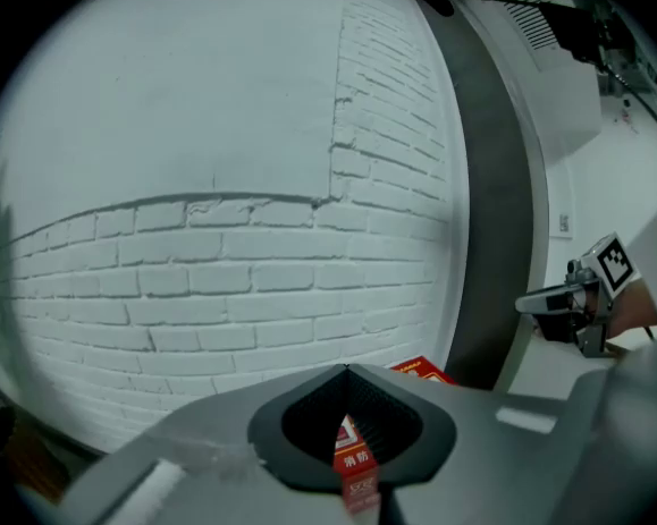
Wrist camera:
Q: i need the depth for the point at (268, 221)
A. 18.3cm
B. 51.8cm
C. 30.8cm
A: C
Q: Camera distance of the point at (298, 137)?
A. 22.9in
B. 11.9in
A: B
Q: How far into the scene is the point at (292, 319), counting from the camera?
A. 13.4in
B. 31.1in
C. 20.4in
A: A
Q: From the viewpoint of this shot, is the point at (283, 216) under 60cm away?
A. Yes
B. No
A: A
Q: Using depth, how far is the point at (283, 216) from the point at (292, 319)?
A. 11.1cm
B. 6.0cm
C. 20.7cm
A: C
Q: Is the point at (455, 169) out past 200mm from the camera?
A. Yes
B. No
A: A
